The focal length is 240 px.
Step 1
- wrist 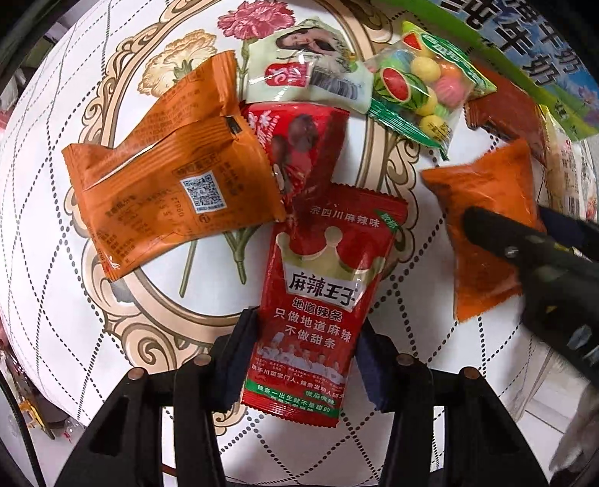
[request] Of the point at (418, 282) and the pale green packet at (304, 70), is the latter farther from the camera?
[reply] No
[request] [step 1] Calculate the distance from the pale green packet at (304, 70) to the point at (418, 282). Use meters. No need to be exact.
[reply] Approximately 0.11 m
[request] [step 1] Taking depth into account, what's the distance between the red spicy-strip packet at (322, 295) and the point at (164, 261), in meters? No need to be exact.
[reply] Approximately 0.07 m
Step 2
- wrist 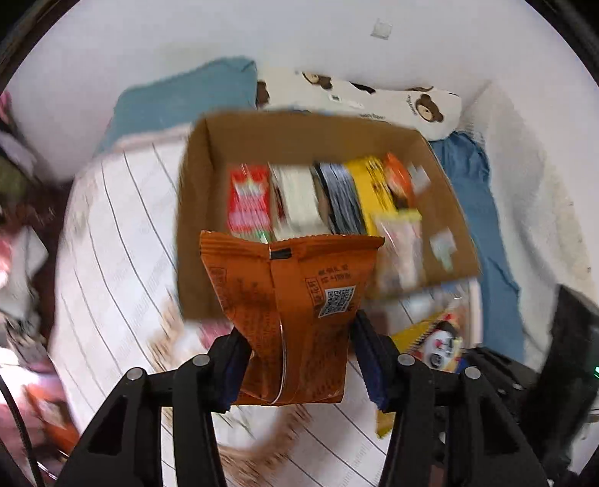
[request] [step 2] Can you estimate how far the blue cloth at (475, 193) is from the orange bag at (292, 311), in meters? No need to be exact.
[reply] Approximately 1.24 m
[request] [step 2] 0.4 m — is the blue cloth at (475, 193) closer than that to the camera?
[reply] No
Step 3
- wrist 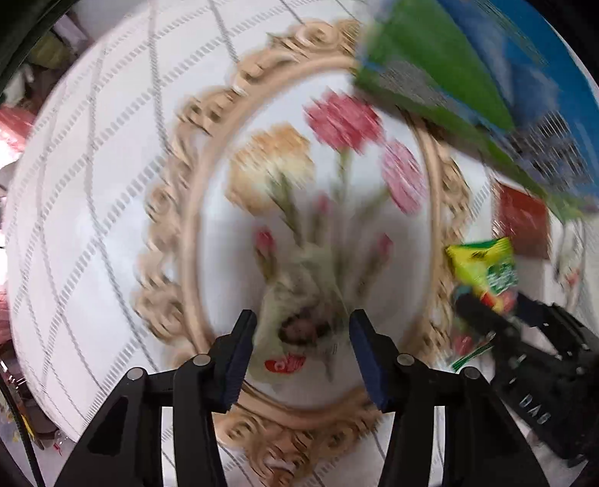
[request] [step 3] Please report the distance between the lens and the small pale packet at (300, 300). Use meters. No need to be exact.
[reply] Approximately 0.13 m
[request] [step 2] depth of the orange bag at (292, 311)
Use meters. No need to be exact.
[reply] Approximately 0.09 m
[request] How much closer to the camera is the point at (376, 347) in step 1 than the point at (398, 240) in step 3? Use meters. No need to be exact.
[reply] 0.06 m
